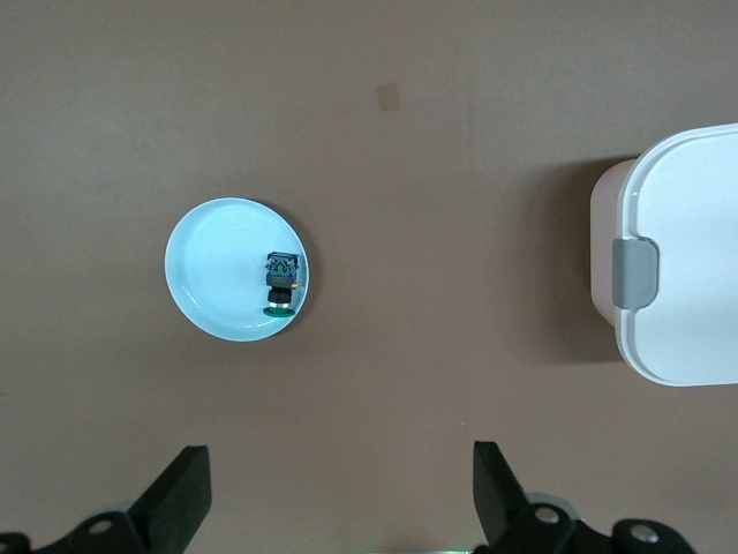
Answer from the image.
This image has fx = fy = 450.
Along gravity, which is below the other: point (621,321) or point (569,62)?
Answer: point (569,62)
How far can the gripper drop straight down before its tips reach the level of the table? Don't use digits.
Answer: forty-one centimetres
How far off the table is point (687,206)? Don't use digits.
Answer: fifteen centimetres
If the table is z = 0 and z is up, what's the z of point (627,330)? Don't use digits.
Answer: fifteen centimetres
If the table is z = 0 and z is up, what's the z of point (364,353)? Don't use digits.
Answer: zero centimetres
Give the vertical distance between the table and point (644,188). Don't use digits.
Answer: fifteen centimetres
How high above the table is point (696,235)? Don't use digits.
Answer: fifteen centimetres
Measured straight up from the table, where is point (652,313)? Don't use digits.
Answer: fifteen centimetres
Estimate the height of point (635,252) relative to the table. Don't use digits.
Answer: fifteen centimetres
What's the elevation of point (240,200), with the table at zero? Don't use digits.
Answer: two centimetres
